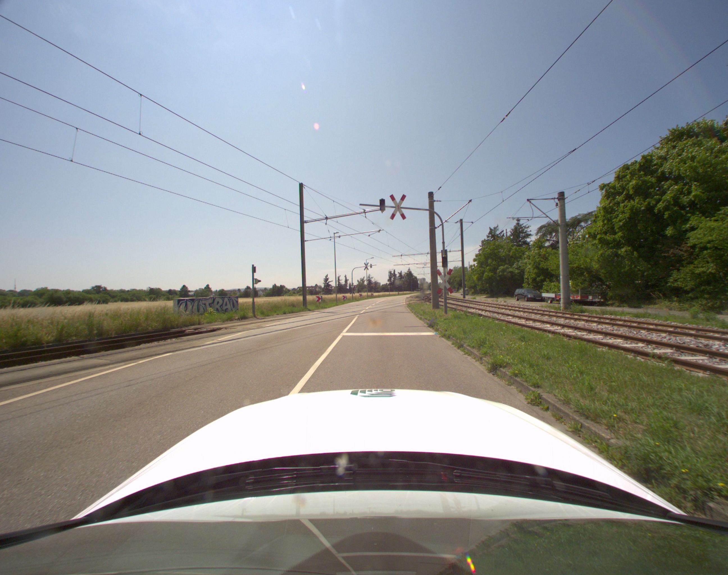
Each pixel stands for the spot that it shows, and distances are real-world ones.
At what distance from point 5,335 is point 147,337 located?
3378 mm

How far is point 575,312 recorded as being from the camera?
15656mm

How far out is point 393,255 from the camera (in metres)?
46.1

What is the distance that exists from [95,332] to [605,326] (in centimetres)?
1853

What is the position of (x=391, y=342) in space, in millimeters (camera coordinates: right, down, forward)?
(647, 1615, 7933)

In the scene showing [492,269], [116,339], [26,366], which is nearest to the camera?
[26,366]

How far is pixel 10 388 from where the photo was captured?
4395 millimetres

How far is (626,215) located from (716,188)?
4175 millimetres

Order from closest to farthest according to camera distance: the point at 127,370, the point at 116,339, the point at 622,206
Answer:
the point at 127,370 < the point at 116,339 < the point at 622,206

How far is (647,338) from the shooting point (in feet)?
23.0

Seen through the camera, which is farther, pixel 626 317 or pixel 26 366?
pixel 626 317

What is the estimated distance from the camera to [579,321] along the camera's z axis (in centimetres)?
1148

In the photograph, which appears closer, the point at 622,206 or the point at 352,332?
the point at 352,332

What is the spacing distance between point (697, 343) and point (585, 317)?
23.7 feet

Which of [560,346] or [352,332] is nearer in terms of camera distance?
[560,346]

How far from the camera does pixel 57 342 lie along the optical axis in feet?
30.0

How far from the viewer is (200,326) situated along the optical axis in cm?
1338

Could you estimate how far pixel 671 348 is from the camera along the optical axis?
638 cm

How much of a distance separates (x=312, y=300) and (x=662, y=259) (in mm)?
26412

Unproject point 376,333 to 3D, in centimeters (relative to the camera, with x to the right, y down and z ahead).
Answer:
(25, 161, 934)

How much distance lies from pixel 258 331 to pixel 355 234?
12.5 m

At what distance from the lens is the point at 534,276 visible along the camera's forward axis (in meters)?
33.6

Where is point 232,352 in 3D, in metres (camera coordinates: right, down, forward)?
(-3.28, 1.58, 6.55)
